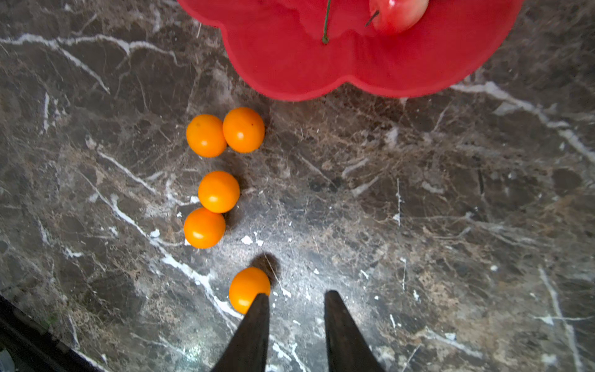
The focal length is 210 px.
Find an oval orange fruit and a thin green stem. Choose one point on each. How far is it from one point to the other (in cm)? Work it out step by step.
Oval orange fruit: pixel (203, 223), depth ≈ 17.1 cm
Thin green stem: pixel (325, 35), depth ≈ 16.4 cm
Gap in the image plane ≈ 17.1 cm
Depth gap = 17.1 - 16.4 = 0.7 cm
Straight-line distance = √(gap in the image plane² + depth gap²) = √(17.1² + 0.7²) = 17.1 cm
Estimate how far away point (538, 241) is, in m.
0.145
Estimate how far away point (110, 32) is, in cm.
21.3
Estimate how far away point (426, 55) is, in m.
0.123
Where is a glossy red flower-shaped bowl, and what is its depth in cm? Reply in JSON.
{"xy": [410, 64], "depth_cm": 12.6}
